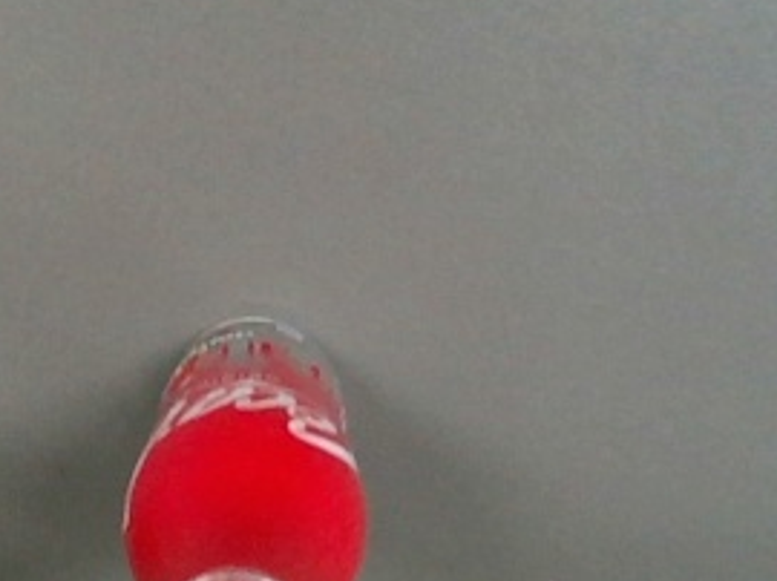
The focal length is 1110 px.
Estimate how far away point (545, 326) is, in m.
0.343
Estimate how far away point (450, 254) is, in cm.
33.9
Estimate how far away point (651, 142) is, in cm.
33.2
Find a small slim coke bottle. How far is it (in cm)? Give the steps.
Location: (243, 501)
Opposite edges: (128, 553), (361, 553)
Size in the image = 361 - 128 = 233 px
Real size ~ 4.6 cm
Depth = focal length * real size / size in the image = 1110 * 4.6 / 233 = 21.9 cm
